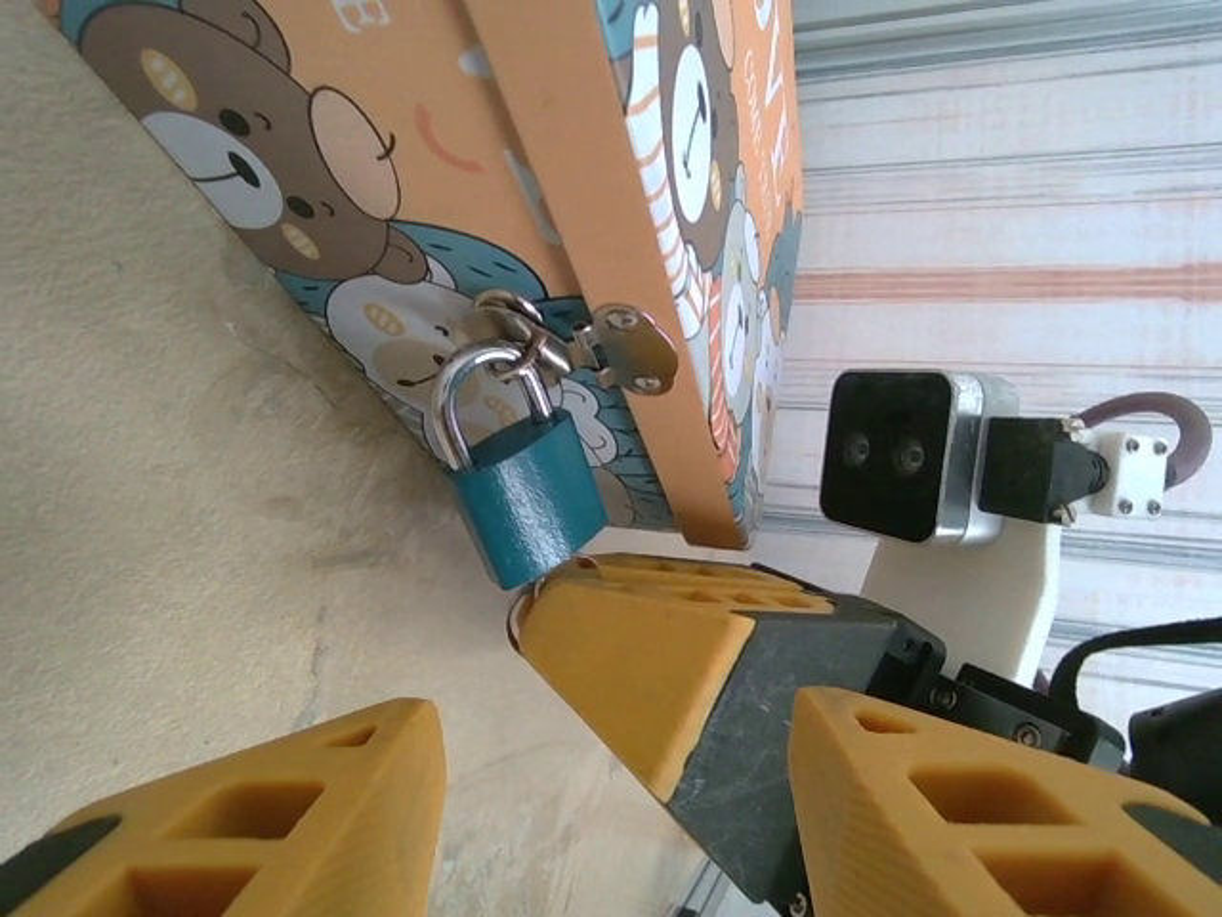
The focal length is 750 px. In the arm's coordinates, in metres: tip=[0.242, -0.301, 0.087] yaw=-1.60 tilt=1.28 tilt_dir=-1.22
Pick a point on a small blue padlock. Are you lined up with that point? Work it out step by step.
Small blue padlock: pixel (524, 499)
Where the gripper would land if it went straight down: (173, 666)
Error right in the image ≈ 0.028 m
Error up in the image ≈ 0.025 m
Image right, in the arm's axes = (cos(yaw), sin(yaw)) = (cos(-1.60), sin(-1.60)) = (-0.029, -1.000)
Image up, in the arm's axes = (-sin(yaw), cos(yaw)) = (1.000, -0.029)
Move = error right · image right + error up · image up = 0.028 · (-0.029, -1.000) + 0.025 · (1.000, -0.029) = (0.024, -0.029) m
Goal = tip + move = (0.242, -0.301) + (0.024, -0.029) = (0.266, -0.330) m
Distance to move = √(0.024² + (-0.029)²) = 0.038 m
Lined up (within 0.02 m)? 0.038 ≥ 0.02, so no
